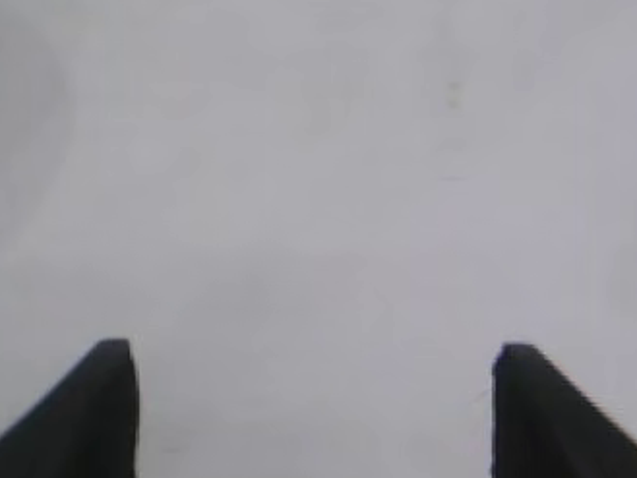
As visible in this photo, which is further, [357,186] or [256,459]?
[357,186]

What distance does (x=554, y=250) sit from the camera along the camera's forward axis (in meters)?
0.40

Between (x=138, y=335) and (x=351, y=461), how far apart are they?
0.306ft

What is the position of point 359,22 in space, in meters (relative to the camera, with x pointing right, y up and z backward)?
(0.020, 0.108, -0.486)

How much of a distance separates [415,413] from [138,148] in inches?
6.74

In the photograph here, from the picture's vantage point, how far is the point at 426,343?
1.228 ft

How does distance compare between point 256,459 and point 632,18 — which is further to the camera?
point 632,18

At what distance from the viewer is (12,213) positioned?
1.356 feet

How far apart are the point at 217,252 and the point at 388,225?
7.0cm

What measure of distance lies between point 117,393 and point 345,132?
339 mm

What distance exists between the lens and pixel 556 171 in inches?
16.73

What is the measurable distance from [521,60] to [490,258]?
0.12m

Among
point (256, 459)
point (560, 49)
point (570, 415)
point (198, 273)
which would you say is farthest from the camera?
point (560, 49)

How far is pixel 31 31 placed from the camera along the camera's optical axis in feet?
1.58

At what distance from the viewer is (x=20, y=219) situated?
16.19 inches

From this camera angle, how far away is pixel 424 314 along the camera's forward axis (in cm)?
38.2

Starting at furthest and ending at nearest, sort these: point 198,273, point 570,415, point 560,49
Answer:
point 560,49 → point 198,273 → point 570,415

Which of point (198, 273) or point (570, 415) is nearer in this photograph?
point (570, 415)

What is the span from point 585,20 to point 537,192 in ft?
0.39

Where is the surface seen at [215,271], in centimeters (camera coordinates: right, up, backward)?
(-4.1, -1.3, -39.4)

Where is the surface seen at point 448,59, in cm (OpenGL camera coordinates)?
(6.2, 8.6, -46.8)

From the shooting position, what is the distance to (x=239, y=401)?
36.1cm

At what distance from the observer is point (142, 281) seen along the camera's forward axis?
1.286ft
